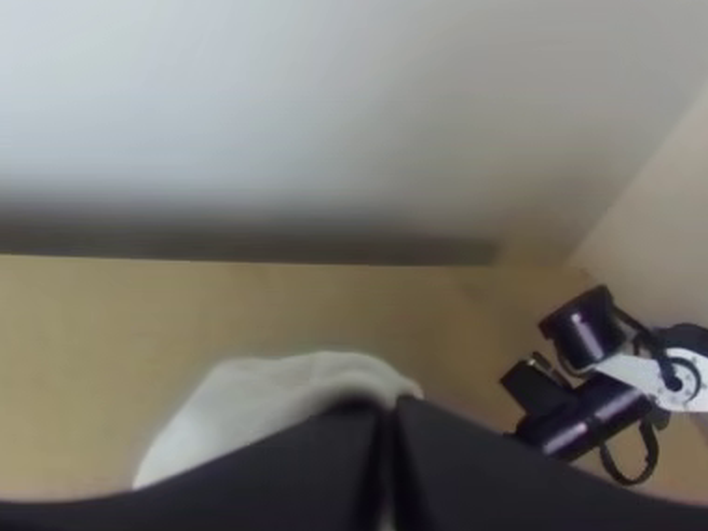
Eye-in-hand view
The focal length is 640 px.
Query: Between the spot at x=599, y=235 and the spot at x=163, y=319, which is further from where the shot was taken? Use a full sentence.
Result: Between the spot at x=599, y=235 and the spot at x=163, y=319, the one that lies farther from the camera is the spot at x=599, y=235.
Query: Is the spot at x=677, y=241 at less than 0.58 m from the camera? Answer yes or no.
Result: No.
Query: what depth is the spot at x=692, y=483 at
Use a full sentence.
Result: The camera sees the spot at x=692, y=483 at a depth of 0.77 m.
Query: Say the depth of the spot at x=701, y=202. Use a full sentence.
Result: Seen from the camera, the spot at x=701, y=202 lies at a depth of 1.26 m.
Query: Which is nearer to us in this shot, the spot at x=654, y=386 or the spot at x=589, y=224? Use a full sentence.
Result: Between the spot at x=589, y=224 and the spot at x=654, y=386, the nearer to the camera turns out to be the spot at x=654, y=386.
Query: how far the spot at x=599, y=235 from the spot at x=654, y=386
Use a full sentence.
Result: The estimated distance from the spot at x=654, y=386 to the spot at x=599, y=235 is 0.91 m.
